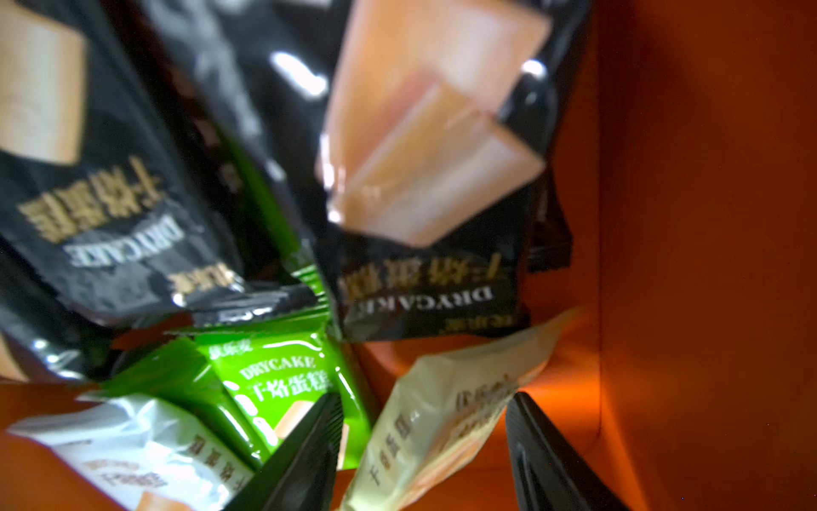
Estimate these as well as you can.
<question>Looking at the front of a transparency of this image, is the green packet at (284,371) on the right or left of the pale yellow packet at (445,411)?</question>
<answer>left</answer>
<question>To keep a tool well away from the green packet at (284,371), on which side of the pale yellow packet at (445,411) should it wait, right or left in the image?</question>
<answer>right</answer>
